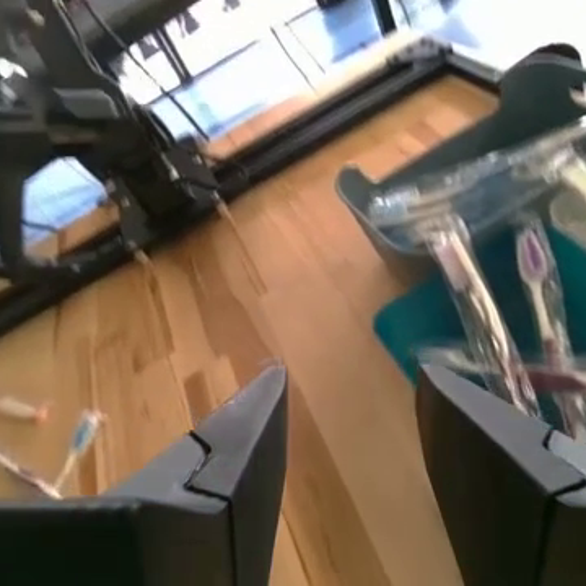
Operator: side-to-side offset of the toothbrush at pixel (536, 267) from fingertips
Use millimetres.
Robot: Should be 119 mm right.
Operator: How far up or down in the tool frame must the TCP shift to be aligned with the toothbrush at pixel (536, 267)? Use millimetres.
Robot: Shift 37 mm down.
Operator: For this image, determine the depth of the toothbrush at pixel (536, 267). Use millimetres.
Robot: Depth: 302 mm.
